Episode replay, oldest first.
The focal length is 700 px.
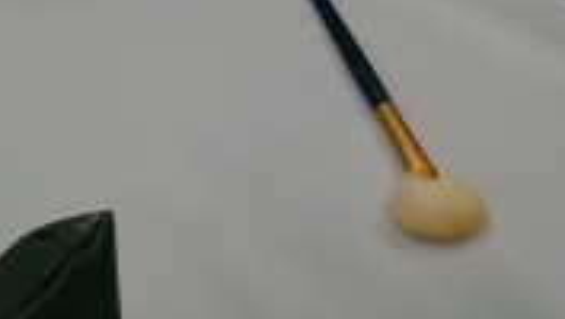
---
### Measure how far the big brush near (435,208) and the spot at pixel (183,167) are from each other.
~8.3 cm

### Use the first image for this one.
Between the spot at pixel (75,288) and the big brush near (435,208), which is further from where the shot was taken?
the big brush near (435,208)

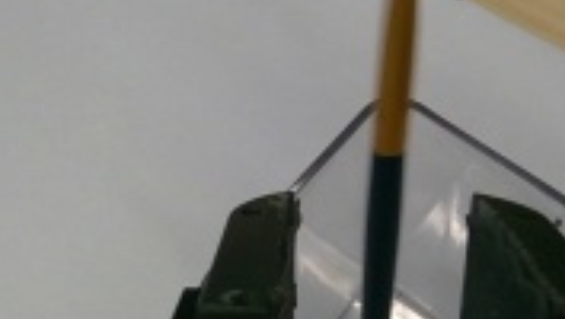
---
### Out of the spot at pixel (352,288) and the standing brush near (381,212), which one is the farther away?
the spot at pixel (352,288)

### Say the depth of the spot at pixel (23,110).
~27.8 cm

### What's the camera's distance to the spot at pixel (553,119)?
~25.4 cm

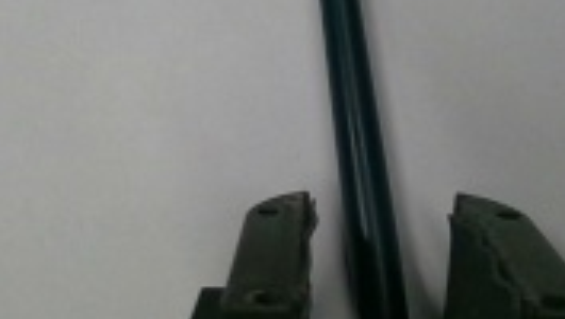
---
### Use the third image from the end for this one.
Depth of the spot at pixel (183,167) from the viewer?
~22.9 cm

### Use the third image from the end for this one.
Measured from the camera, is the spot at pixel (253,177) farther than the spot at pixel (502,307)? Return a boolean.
true

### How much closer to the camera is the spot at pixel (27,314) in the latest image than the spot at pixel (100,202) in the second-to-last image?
13.7 cm

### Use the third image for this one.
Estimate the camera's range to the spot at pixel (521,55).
~11.9 cm

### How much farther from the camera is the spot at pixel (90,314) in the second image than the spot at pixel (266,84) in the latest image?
10.9 cm

